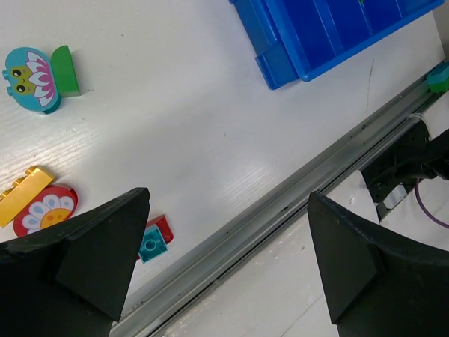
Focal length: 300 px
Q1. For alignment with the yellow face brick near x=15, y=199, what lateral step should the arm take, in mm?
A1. Left by 217 mm.

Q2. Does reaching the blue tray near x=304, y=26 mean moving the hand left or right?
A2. Right.

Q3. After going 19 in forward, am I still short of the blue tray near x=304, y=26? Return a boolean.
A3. False

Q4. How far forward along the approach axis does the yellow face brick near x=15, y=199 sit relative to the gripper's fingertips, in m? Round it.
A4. Roughly 0.07 m.

